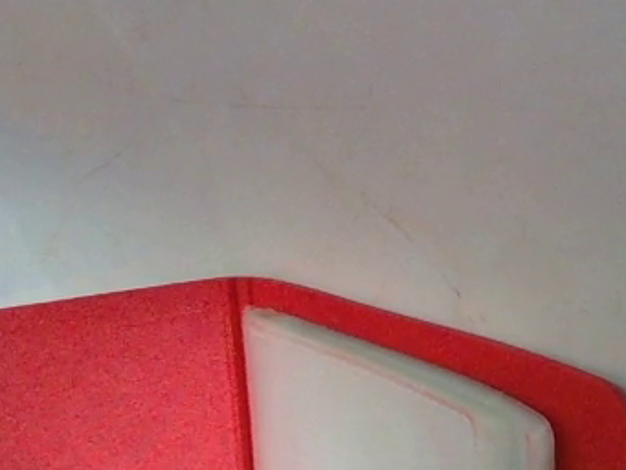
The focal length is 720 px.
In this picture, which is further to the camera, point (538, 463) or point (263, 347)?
point (263, 347)

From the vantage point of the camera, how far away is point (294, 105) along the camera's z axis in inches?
5.47

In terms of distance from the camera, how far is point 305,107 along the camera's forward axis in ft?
0.449

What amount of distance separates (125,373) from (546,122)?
0.095 metres

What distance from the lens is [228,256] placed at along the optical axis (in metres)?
0.164

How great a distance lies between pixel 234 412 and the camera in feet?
0.521

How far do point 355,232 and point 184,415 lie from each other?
2.22 inches

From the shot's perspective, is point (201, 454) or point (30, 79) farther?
point (30, 79)

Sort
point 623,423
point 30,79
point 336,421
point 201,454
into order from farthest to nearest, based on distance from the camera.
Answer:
point 30,79 > point 201,454 > point 336,421 > point 623,423

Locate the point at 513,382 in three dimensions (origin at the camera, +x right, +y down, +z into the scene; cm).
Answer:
(3.2, 2.3, 11.1)

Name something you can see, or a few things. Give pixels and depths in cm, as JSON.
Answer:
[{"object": "white inner pocket", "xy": [364, 423], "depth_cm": 12.9}]

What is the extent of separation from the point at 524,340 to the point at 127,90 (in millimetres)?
119

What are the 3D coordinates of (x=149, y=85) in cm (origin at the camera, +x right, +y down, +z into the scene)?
(-3.8, -3.5, 17.6)

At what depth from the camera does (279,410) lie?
0.490ft

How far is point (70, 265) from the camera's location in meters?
0.228

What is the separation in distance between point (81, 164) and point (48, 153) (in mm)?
21

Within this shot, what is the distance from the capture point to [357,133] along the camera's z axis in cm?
12.8

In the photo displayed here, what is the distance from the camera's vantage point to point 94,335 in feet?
0.471
